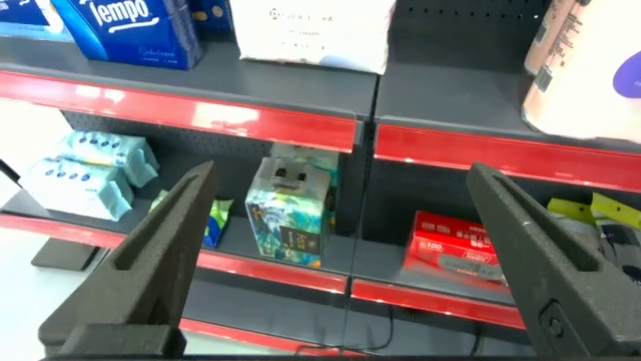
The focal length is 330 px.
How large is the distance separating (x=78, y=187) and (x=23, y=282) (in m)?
0.832

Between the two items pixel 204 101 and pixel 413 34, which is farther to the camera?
pixel 413 34

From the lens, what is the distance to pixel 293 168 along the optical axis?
0.599m

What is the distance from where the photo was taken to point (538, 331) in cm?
8.6

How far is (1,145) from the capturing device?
1.359 metres

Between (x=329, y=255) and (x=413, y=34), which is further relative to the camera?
(x=329, y=255)

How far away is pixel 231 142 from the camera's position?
33.42 inches

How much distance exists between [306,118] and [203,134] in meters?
0.553

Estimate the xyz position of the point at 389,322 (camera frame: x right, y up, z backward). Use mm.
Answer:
(202, -406, -973)

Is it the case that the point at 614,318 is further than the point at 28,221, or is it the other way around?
the point at 28,221

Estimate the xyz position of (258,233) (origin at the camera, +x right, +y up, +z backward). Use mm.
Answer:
(-119, -89, -623)

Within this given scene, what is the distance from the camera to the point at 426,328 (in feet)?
3.169

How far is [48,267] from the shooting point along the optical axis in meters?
1.219

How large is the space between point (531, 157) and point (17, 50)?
0.692 m

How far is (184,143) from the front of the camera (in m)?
0.884

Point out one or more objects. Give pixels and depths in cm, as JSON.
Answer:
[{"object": "red box", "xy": [456, 251], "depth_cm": 60.5}, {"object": "teal box", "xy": [290, 206], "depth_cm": 55.2}]

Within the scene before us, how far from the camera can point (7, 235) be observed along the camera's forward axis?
51.80 inches

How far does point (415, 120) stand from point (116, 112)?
1.236 ft
